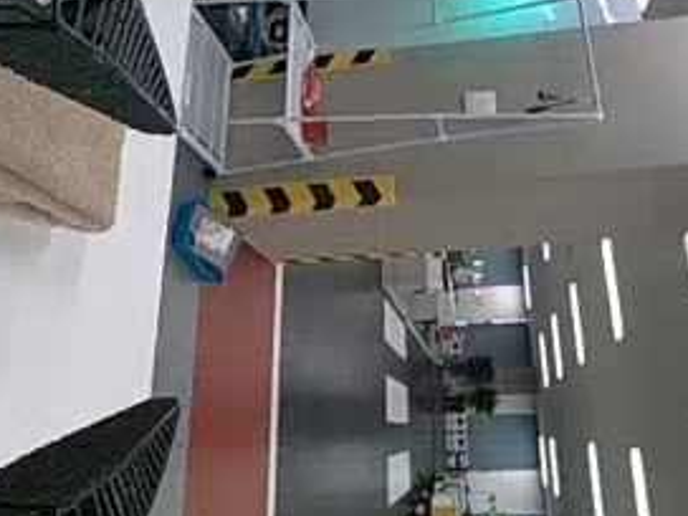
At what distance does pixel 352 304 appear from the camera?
16.875 feet

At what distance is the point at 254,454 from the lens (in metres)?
2.737

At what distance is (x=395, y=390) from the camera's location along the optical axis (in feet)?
23.677

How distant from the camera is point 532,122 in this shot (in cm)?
210.9

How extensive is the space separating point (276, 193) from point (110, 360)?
1.929m

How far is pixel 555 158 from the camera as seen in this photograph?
6.772 feet

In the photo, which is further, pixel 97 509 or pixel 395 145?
pixel 395 145

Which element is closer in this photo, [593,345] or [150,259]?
[150,259]

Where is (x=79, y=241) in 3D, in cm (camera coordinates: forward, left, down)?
(41.4, 19.0, -1.2)

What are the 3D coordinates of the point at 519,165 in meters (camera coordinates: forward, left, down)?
(2.095, -0.688, -0.361)

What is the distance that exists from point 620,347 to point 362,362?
9.756ft

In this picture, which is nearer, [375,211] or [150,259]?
[150,259]

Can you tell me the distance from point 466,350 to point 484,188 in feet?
43.510

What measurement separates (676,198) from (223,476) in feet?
7.472

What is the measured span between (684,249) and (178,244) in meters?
3.689

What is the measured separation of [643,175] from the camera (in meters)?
2.012

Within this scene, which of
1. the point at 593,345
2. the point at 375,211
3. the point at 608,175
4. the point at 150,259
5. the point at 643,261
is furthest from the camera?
the point at 593,345

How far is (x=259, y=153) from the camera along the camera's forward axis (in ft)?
7.780

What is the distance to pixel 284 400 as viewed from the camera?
3233mm

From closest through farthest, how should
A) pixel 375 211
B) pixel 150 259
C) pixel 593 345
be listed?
pixel 150 259 < pixel 375 211 < pixel 593 345

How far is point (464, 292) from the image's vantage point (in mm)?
13960

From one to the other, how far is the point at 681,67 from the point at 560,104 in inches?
21.70

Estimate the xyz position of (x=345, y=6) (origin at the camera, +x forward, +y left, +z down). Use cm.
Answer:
(252.9, -1.1, -115.4)
